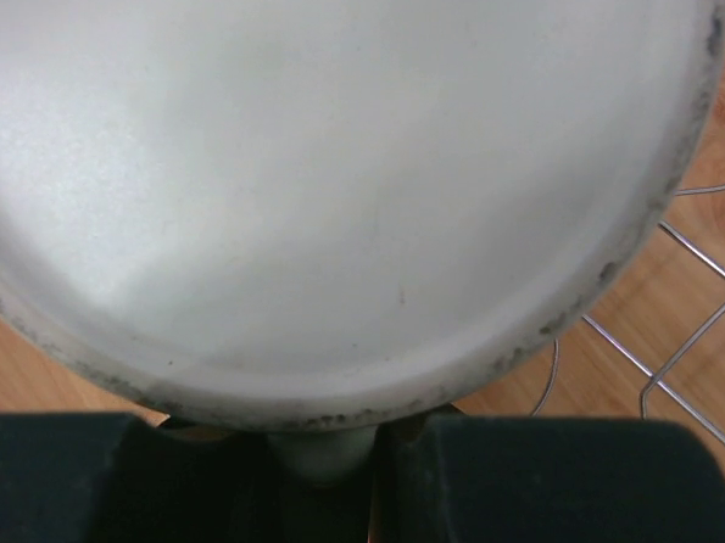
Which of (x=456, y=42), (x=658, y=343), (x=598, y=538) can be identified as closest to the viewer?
(x=598, y=538)

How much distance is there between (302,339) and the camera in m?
0.068

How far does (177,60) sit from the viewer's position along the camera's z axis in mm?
68

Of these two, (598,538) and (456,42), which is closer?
(598,538)

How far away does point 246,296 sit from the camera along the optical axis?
0.225 feet

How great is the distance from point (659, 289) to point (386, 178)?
0.598 ft

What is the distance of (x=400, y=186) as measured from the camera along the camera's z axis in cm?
6.7

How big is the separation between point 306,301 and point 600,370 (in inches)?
6.93

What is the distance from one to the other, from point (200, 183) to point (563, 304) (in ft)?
0.178

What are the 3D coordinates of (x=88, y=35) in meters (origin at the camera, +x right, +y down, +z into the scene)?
(-0.040, -0.035, 0.068)

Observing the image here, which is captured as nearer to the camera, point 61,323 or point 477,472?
point 477,472

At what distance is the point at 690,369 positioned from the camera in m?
0.195

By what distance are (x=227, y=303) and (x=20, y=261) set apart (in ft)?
0.107

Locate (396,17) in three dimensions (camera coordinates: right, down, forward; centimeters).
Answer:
(0.5, -3.5, 6.6)

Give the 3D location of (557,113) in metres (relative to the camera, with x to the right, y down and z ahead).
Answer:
(0.027, -0.022, 0.065)

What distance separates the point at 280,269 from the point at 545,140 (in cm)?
4.1

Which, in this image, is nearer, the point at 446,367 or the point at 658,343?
the point at 446,367

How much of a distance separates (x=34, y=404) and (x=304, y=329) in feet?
0.836

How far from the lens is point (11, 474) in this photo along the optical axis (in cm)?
3.1

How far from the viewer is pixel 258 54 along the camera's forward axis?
0.220 ft

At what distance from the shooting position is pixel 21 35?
0.069 metres

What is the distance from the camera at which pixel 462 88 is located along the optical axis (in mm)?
65

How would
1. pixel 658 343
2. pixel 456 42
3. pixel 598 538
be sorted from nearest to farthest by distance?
1. pixel 598 538
2. pixel 456 42
3. pixel 658 343
